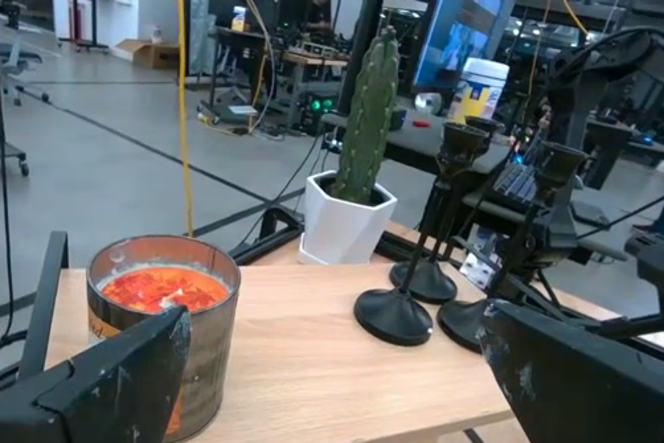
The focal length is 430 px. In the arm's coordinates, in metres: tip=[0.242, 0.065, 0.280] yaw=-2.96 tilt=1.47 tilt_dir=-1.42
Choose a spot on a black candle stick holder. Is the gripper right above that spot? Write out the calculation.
Black candle stick holder: at (460, 315)
Going straight down, the gripper lands: below the picture
Gap right in the picture ≈ 0.170 m
Gap up in the picture ≈ 0.220 m
Picture right, in the arm's axes = (cos(yaw), sin(yaw)) = (cos(-2.96), sin(-2.96)) = (-0.984, -0.181)
Picture up, in the arm's axes = (-sin(yaw), cos(yaw)) = (0.181, -0.984)
Move = gap right × picture right + gap up × picture up = 0.170 × (-0.984, -0.181) + 0.220 × (0.181, -0.984) = (-0.127, -0.247) m
New position = tip + move = (0.242, 0.065) + (-0.127, -0.247) = (0.115, -0.182) m
Distance to move = √((-0.127)² + (-0.247)²) = 0.278 m
Lined up (within 0.02 m)? 0.278 ≥ 0.02, so no
